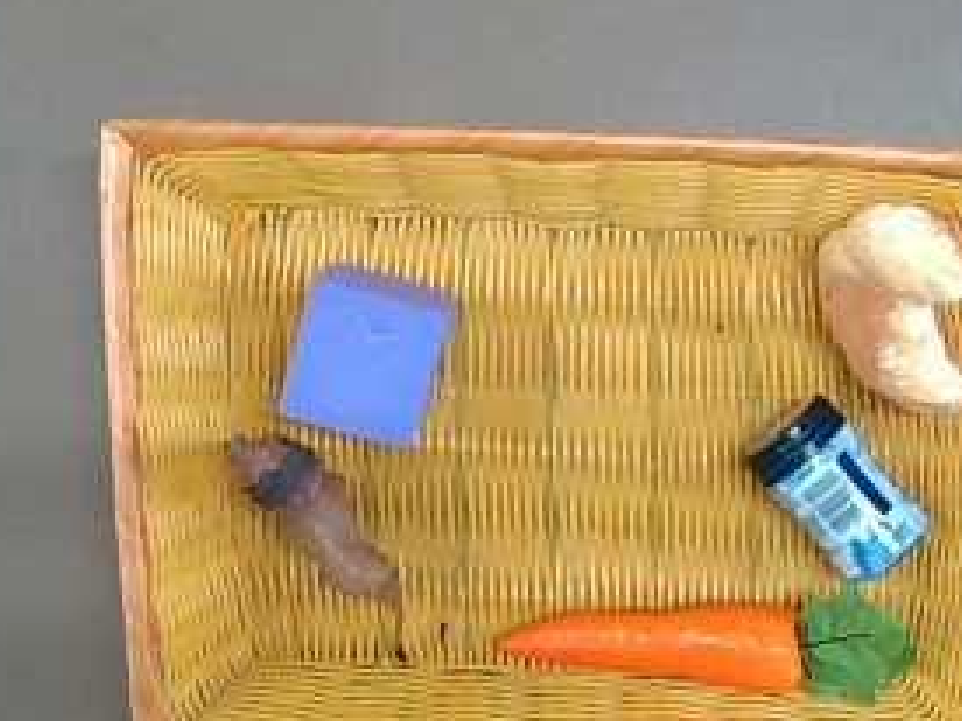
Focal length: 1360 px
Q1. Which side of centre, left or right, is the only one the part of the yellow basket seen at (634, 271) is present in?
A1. right

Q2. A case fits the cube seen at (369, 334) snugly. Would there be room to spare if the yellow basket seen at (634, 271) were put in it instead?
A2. no

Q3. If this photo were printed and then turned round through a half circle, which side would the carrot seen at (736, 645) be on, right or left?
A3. left

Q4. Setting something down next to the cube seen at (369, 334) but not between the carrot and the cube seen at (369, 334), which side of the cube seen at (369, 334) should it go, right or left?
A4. left

